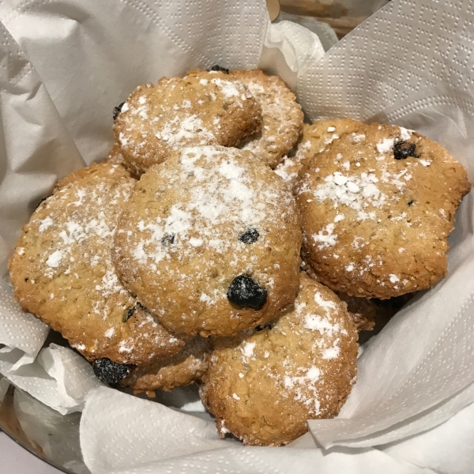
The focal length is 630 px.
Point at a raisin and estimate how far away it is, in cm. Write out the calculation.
Position in the image: (246, 293)
Edge pixels: (231, 285), (265, 301)
Apparent size = √((265 − 231)² + (301 − 285)²) = 38 px
True size ≈ 1.3 cm
Distance = focal length × true size / apparent size = 630 × 1.3 / 38 = 21.6 cm
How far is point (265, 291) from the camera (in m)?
0.218
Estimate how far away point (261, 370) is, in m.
0.234
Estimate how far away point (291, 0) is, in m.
0.279
